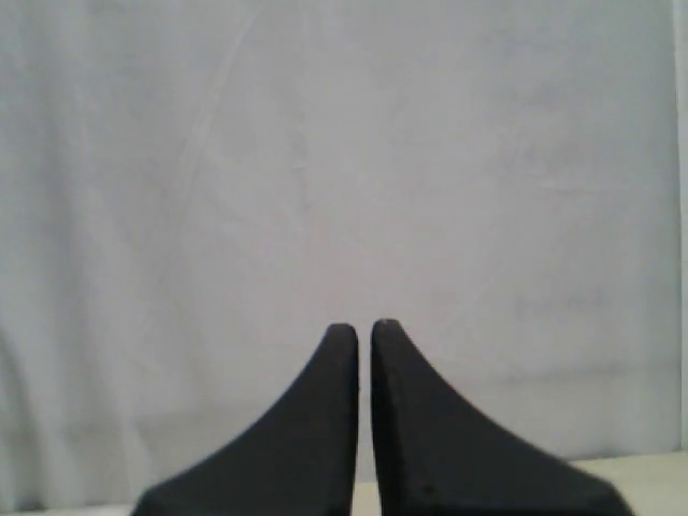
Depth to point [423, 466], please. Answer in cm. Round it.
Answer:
Approx. 6 centimeters
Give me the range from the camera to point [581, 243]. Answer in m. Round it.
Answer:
Approx. 0.68 meters
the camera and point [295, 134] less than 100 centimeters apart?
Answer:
Yes
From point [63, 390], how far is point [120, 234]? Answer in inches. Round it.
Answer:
Approx. 9 inches
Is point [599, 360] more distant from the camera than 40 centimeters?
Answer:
Yes
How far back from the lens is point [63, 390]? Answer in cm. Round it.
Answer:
Approx. 73 centimeters
